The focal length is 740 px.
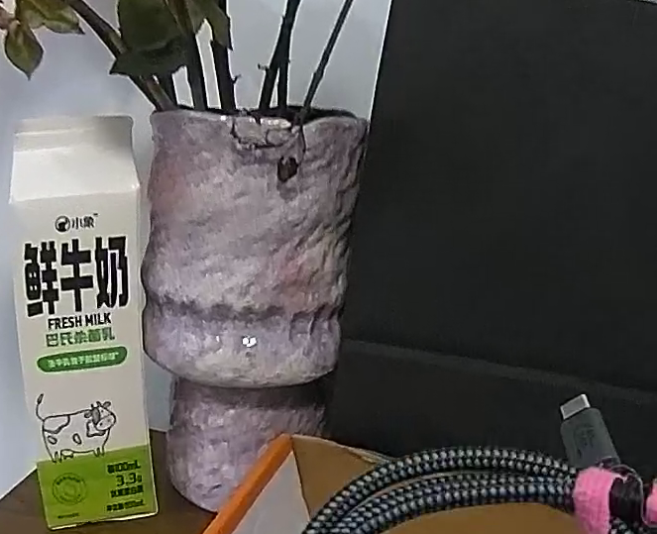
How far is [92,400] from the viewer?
40.2cm

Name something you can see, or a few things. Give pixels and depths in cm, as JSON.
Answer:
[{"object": "box", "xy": [248, 521], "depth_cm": 33.3}]

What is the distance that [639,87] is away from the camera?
0.327 meters

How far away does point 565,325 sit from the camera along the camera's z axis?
0.358 m

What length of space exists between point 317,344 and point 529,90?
0.177 meters

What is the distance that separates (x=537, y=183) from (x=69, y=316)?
0.830 ft

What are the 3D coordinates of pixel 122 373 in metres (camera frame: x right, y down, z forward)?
(-0.118, 0.056, 0.405)

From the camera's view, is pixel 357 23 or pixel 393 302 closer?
pixel 393 302

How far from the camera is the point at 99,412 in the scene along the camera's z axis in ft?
1.327

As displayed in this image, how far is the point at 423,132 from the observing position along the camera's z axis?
0.365 meters

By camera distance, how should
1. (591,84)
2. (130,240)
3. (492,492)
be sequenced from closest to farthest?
(492,492) → (591,84) → (130,240)

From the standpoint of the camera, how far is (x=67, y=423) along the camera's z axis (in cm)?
40.0

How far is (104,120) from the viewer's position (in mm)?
406

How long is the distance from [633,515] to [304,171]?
279 millimetres

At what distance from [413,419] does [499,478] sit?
0.773 ft

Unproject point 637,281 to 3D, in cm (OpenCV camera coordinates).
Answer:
(15.1, 0.5, 34.2)

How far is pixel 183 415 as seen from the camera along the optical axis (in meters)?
0.439

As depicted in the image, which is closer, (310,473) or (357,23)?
(310,473)
